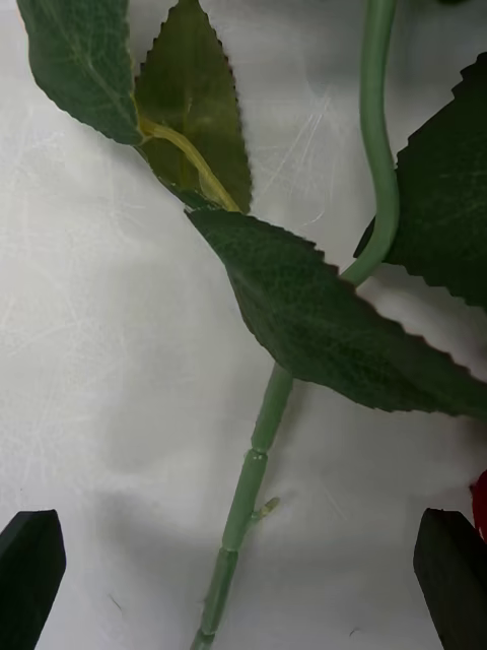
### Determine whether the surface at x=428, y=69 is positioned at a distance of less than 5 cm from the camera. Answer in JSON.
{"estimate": false}

